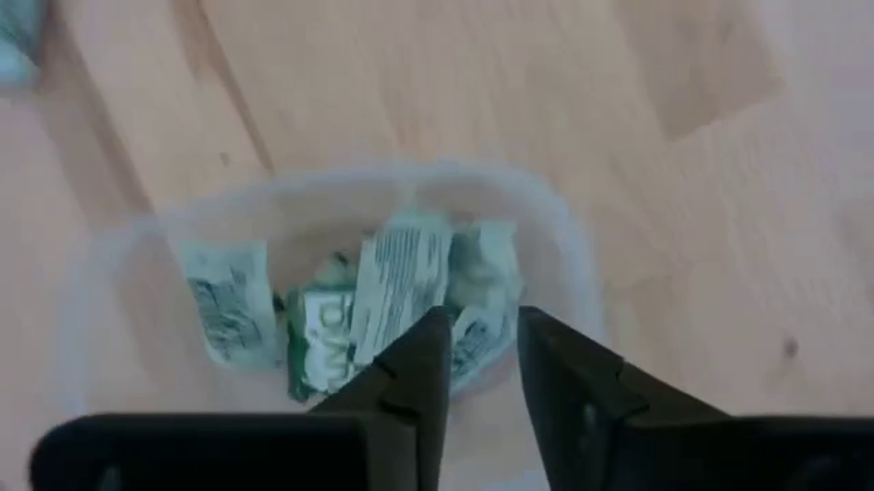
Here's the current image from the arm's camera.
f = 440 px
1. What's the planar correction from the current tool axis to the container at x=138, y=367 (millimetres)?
127 millimetres left / 47 millimetres down
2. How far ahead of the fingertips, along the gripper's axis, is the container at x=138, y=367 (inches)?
1.8 inches
